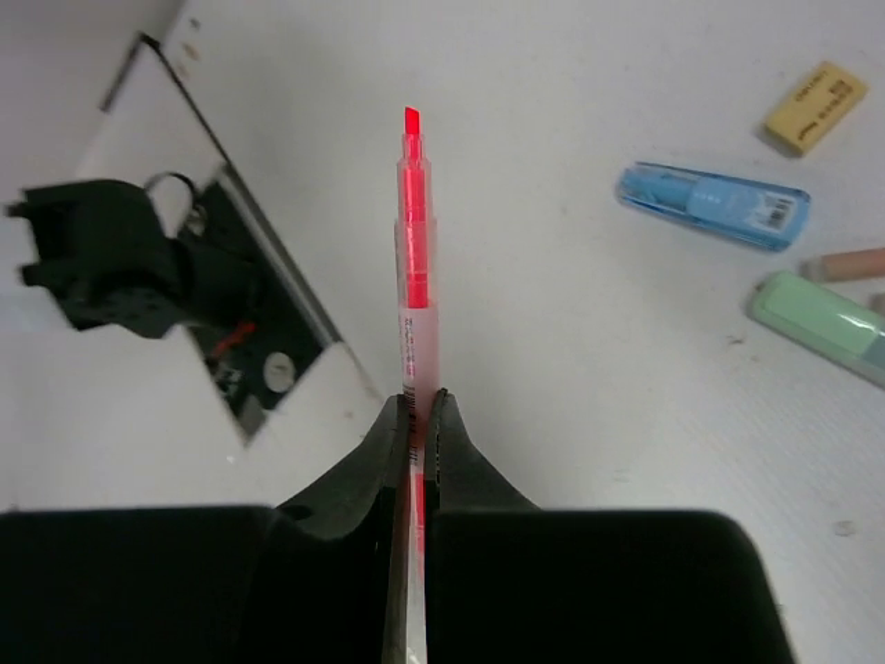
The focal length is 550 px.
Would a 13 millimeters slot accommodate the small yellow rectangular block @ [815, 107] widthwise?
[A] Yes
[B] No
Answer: [B] No
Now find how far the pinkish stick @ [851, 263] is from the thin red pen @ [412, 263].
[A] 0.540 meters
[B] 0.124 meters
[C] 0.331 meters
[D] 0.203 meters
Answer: [D] 0.203 meters
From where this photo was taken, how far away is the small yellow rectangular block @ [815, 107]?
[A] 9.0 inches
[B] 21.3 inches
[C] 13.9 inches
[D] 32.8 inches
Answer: [A] 9.0 inches
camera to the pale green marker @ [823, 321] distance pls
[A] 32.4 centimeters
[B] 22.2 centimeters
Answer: [B] 22.2 centimeters
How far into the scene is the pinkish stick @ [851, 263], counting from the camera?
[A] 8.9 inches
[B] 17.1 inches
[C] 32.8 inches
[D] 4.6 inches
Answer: [A] 8.9 inches
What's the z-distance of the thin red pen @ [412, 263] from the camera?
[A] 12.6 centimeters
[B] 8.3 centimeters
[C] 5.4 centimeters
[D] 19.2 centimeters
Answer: [A] 12.6 centimeters
